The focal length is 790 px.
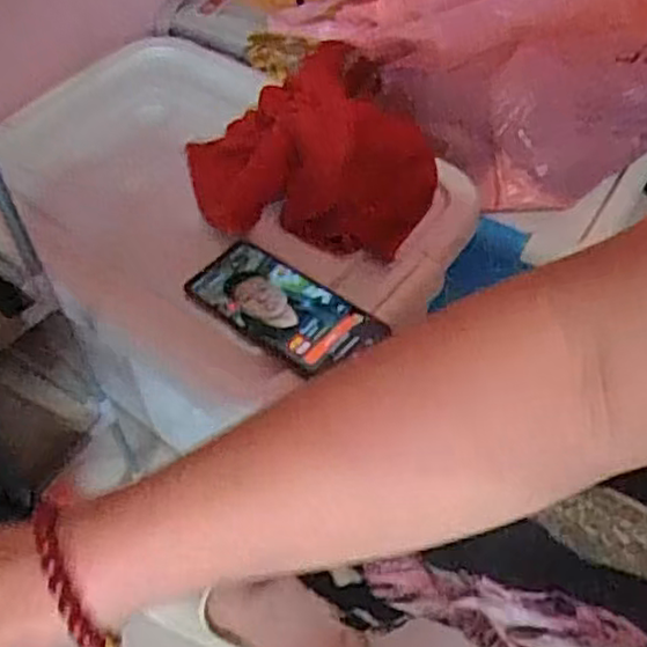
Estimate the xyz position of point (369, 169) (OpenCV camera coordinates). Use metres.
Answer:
(0.042, -0.140, 0.719)

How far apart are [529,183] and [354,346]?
0.31 metres

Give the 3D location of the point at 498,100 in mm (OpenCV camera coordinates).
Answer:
(173, -221, 786)

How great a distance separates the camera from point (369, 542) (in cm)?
30.1

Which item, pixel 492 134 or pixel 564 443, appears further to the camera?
pixel 492 134

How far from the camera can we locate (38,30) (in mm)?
954

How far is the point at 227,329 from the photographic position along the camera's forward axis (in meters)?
0.64

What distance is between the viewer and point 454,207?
2.406 feet

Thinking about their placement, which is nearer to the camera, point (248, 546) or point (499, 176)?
point (248, 546)

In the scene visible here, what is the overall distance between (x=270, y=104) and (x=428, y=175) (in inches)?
6.41

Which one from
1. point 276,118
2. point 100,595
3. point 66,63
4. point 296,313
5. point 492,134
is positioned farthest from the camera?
point 66,63

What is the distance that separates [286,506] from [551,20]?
2.035 feet

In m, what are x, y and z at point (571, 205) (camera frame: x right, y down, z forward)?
(0.262, -0.125, 0.847)

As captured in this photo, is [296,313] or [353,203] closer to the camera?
[296,313]

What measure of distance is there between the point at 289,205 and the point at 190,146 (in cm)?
12.8

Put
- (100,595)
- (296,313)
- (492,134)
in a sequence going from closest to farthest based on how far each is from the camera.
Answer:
(100,595) → (296,313) → (492,134)

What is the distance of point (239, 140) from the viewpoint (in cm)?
74.0

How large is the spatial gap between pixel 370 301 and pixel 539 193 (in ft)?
0.86

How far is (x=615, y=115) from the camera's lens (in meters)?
0.81

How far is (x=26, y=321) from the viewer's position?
0.55 m

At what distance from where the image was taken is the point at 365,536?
0.30 metres

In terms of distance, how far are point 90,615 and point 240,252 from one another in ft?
1.46

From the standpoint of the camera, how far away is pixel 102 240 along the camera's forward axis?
69.4 cm
